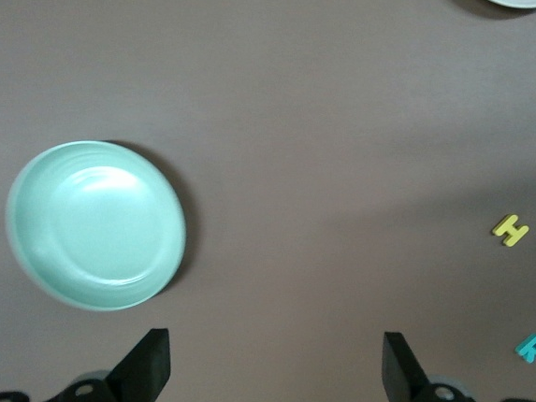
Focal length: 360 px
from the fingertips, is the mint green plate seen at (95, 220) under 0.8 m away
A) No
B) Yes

B

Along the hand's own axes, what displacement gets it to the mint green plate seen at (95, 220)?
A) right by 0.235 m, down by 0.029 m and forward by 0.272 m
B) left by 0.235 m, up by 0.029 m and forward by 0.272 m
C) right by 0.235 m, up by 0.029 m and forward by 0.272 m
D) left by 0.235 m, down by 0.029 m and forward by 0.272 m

B

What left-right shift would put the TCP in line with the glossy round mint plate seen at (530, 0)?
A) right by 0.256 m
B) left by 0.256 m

A

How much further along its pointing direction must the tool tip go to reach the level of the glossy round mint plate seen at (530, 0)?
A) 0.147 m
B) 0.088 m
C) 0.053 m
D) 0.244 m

D

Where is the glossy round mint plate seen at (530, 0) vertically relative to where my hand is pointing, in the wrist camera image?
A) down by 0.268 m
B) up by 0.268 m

B

